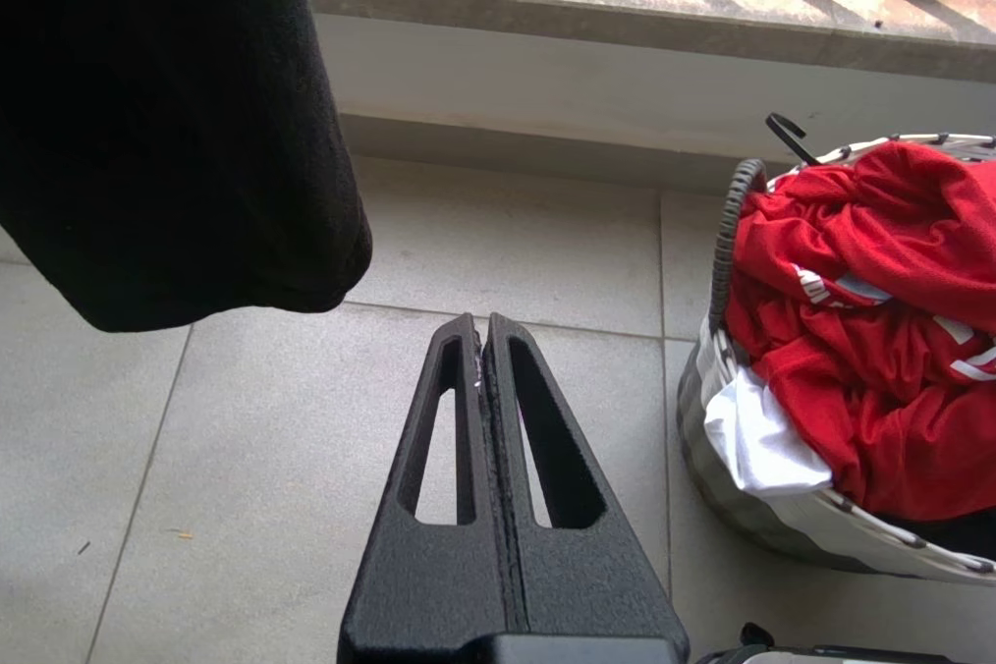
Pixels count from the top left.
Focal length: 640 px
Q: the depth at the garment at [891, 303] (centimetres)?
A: ~37.5 cm
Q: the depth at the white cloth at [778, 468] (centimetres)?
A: ~39.1 cm
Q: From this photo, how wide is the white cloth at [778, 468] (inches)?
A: ~1.8 in
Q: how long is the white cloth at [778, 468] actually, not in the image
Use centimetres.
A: ~7.7 cm
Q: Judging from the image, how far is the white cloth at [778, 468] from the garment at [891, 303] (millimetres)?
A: ~117 mm
